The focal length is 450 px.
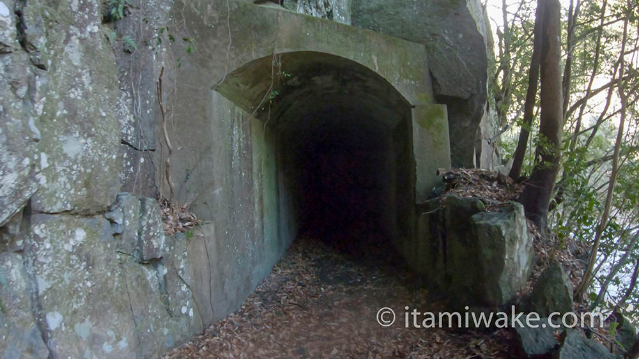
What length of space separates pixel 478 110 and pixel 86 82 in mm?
5579

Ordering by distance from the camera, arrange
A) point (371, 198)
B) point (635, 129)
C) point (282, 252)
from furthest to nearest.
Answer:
point (371, 198) > point (282, 252) > point (635, 129)

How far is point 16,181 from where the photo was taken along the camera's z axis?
297cm

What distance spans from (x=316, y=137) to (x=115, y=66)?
7626 millimetres

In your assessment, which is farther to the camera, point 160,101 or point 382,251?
point 382,251

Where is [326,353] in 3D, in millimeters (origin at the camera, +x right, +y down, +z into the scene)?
(79, 1870, 4836)

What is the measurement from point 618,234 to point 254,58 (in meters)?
4.91

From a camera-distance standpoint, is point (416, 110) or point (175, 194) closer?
point (175, 194)

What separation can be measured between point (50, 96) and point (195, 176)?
195 centimetres

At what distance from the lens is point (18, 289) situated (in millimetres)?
2973

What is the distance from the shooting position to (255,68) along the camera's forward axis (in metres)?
5.80

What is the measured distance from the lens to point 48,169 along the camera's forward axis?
130 inches

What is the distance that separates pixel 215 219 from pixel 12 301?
7.97 feet

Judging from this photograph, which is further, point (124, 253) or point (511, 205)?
point (511, 205)

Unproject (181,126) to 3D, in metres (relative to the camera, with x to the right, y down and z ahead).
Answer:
(-1.57, -0.61, 5.14)

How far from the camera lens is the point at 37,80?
10.8ft

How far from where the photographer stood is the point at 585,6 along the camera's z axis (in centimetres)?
698

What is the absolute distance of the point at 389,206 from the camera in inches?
365

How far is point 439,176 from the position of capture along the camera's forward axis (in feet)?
21.6

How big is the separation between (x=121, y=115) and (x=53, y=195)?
4.83 ft

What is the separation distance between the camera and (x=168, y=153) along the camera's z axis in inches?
194

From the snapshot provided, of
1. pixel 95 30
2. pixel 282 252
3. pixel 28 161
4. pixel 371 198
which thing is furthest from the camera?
pixel 371 198

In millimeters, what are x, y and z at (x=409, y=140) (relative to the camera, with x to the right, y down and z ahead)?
(1392, -605, 6930)
